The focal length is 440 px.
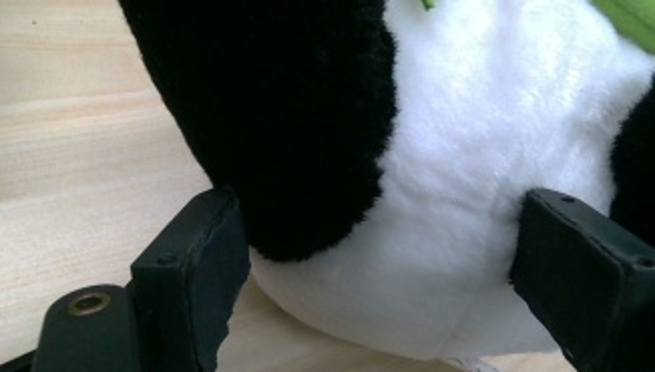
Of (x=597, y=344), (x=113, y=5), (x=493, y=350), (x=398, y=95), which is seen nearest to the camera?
(x=597, y=344)

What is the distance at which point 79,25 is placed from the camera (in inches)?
7.80

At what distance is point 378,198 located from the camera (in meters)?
0.11

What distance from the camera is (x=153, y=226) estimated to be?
0.16 metres

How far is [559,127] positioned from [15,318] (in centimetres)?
15.5

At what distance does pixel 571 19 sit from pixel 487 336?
0.08 metres

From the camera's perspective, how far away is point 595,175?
0.09m

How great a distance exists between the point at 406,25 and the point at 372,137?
3.0cm

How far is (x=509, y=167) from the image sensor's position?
89mm

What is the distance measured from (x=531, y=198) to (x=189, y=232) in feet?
0.22

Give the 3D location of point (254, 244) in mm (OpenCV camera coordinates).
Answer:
(-18, 15, 111)

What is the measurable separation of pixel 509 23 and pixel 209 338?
0.10m

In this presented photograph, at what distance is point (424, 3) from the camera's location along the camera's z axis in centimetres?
10.5

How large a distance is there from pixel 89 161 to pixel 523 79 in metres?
0.15

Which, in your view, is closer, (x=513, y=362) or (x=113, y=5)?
(x=513, y=362)

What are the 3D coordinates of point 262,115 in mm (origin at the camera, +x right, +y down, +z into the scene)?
(-13, -14, 89)

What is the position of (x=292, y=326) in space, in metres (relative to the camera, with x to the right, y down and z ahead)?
(-0.012, 0.049, 0.150)

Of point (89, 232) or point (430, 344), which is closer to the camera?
point (430, 344)

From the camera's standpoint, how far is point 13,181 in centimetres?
15.2

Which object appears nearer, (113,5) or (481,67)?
(481,67)

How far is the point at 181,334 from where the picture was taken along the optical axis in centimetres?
6.9

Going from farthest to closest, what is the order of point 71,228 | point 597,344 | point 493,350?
point 71,228, point 493,350, point 597,344

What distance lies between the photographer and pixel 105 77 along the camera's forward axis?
0.19m
